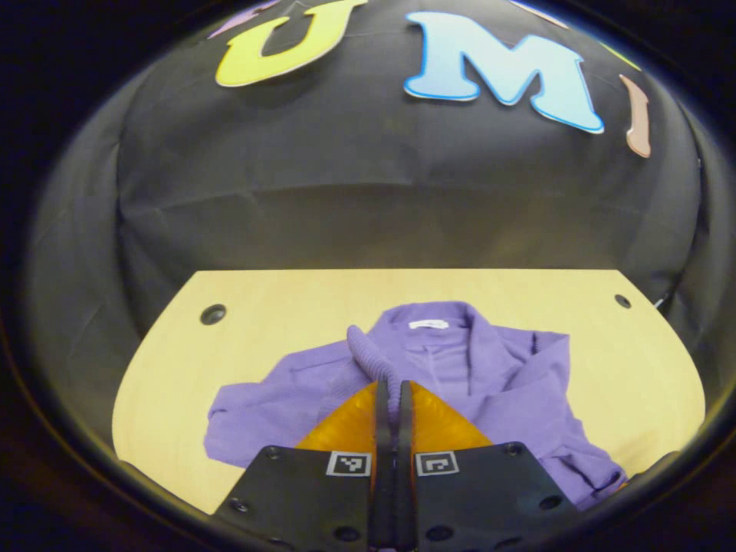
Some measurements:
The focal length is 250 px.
Question: How far is the wooden table at (271, 307) from where the picture was taken? Answer in cm. Roughly is fine.
Answer: 39cm

Question: I want to know how far the surface at (494, 336) is from the camera. Answer in cm. Roughly is fine.
Answer: 27cm

Question: camera to the surface at (428, 174) longer than camera to the purple garment at (485, 368)?
Answer: Yes

Question: From where this photo was taken, how far away is the surface at (442, 241)? Answer in cm. Roughly is fine.
Answer: 47cm

Question: How much extra depth does the surface at (195, 238) have over the surface at (447, 279)? Answer in cm. Roughly is fine.
Answer: 8cm

Question: Distance from camera to the surface at (234, 133): does it exceed 61cm?
Answer: No

Question: How far apart are the wooden table at (271, 307) and the purple garment at (485, 368) in real space, point to point? Answer in cm. Roughly is fine.
Answer: 34cm

